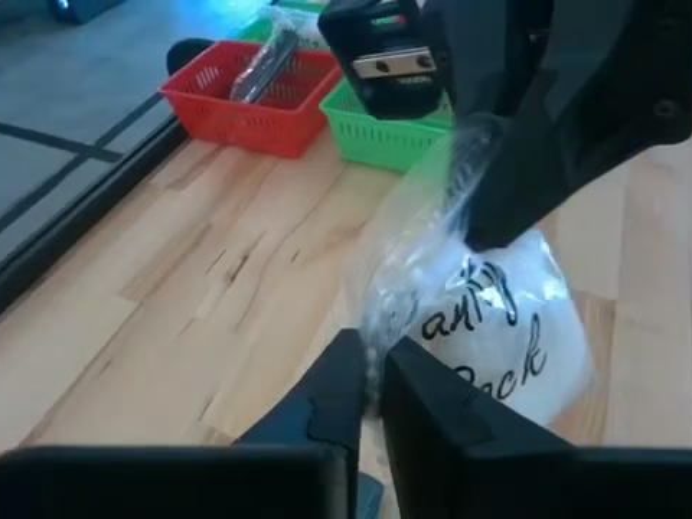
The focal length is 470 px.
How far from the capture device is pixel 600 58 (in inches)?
4.48

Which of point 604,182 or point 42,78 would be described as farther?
point 42,78

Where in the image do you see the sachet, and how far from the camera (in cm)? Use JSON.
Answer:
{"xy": [502, 325], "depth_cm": 11.5}

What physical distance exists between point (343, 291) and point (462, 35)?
0.215 meters

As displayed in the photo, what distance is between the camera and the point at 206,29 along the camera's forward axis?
280.9cm

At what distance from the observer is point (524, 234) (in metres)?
0.126

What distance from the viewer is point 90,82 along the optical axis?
7.974 feet

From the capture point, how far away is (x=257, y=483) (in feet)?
0.112

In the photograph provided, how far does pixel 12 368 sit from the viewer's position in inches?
11.89

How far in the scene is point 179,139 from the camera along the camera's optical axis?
1.530 feet

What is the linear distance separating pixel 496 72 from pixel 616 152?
0.043 m

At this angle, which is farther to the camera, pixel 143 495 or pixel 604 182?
pixel 604 182

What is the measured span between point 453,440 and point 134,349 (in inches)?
11.57

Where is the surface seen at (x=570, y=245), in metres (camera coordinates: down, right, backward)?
(-0.010, 0.163, -0.344)

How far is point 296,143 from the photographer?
1.378 ft

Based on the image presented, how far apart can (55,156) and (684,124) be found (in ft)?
7.658

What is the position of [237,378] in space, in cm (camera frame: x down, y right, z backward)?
(7.4, -6.8, -28.9)

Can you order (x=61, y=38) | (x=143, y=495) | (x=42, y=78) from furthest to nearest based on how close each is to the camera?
(x=61, y=38), (x=42, y=78), (x=143, y=495)
